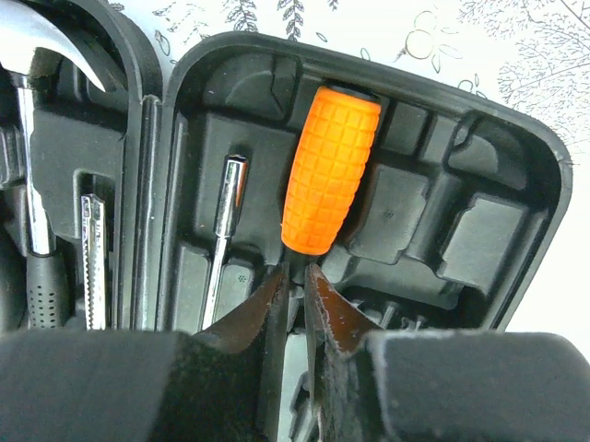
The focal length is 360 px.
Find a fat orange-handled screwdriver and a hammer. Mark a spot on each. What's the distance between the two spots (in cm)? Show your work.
Fat orange-handled screwdriver: at (333, 152), depth ≈ 12.5 cm
Hammer: at (33, 46), depth ≈ 12.7 cm
Gap across the image ≈ 11.3 cm
Depth gap = 12.7 − 12.5 = 0.2 cm
Distance = √(gap across the image² + depth gap²) = √(11.3² + 0.2²) = 11.3 cm
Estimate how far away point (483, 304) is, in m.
0.15
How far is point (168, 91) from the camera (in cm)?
12.0
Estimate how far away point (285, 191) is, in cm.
15.0
